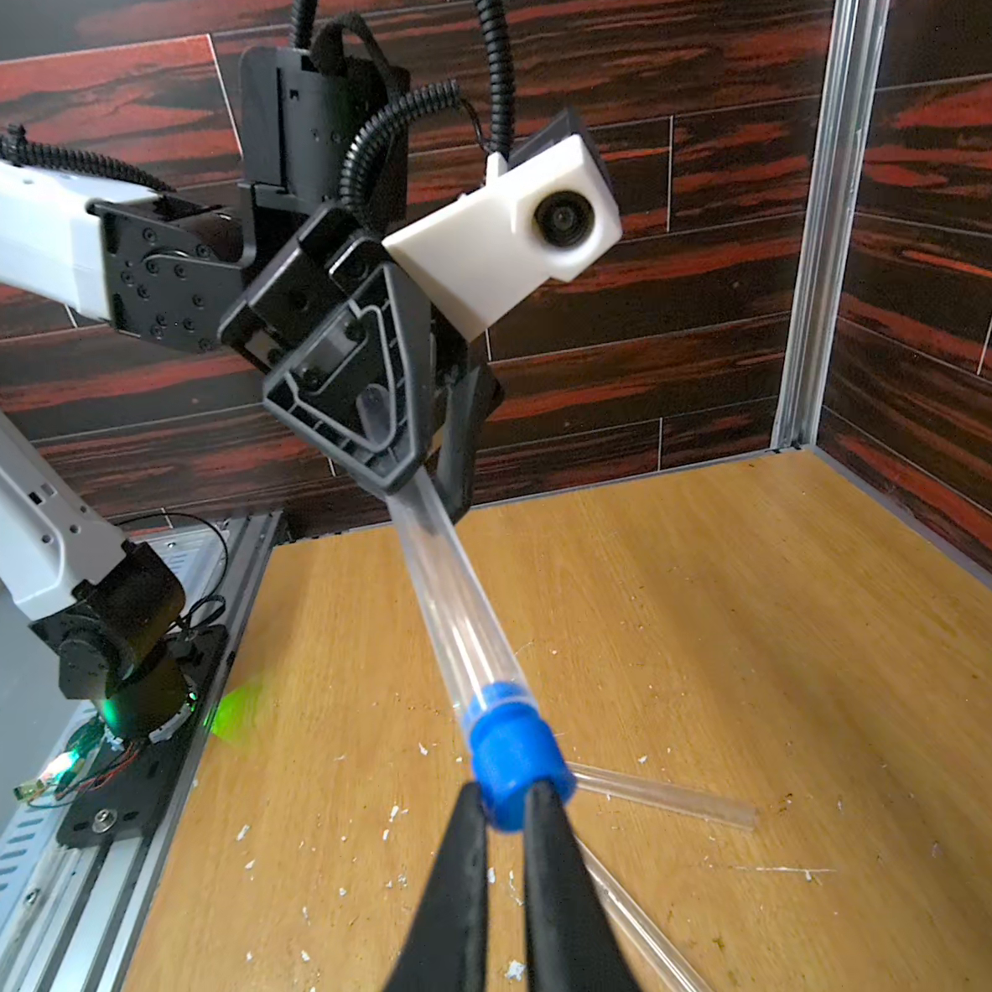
Prompt: How far from the camera would you say the small bright blue stopper at (509, 751) is?
Response: approx. 9.6 cm

Prompt: Looking at the wrist camera feed, what's the up/down separation between the small bright blue stopper at (509, 751) and the gripper's pointing line?
Response: 0.7 cm up

Prompt: What's the lateral misalignment of the small bright blue stopper at (509, 751) relative to the jaws?
Response: 0.2 cm right

